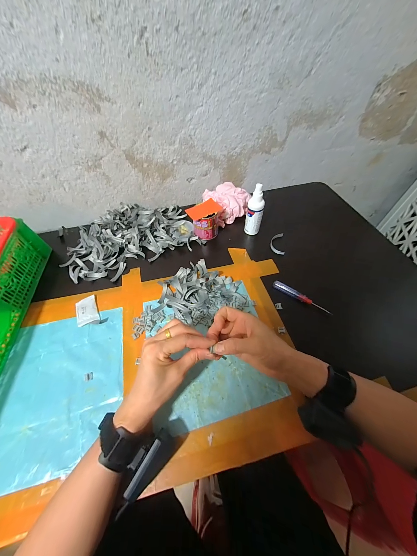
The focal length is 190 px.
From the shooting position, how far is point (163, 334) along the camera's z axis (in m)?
0.264

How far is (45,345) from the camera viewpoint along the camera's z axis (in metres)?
0.367

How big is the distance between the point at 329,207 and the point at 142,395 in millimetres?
700

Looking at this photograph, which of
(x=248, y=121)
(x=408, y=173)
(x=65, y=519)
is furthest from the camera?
(x=408, y=173)

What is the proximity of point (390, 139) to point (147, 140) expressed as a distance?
0.739 meters

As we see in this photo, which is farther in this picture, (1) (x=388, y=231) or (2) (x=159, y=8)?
(1) (x=388, y=231)

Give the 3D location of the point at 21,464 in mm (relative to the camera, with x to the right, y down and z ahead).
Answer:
(-263, 263, 271)

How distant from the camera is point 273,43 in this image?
37.6cm

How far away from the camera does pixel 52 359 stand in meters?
0.351

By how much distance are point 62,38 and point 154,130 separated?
0.178 meters

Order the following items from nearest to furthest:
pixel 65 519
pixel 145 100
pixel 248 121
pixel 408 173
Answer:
pixel 65 519, pixel 145 100, pixel 248 121, pixel 408 173

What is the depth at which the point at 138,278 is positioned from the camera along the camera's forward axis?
0.452 meters

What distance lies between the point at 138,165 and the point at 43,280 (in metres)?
0.361

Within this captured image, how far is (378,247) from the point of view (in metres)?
0.522

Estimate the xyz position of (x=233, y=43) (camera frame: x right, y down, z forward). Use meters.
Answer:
(0.047, -0.442, 0.364)

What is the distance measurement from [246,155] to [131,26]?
32.5 centimetres

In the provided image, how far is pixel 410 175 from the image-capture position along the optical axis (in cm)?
72.6

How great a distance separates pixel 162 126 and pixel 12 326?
53.1 centimetres

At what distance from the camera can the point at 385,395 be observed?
0.880 ft

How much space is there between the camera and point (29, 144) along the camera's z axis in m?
0.409

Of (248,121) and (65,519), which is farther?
(248,121)

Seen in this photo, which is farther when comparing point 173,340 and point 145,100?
point 145,100

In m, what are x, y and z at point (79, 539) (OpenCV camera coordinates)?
(-0.137, 0.277, 0.205)
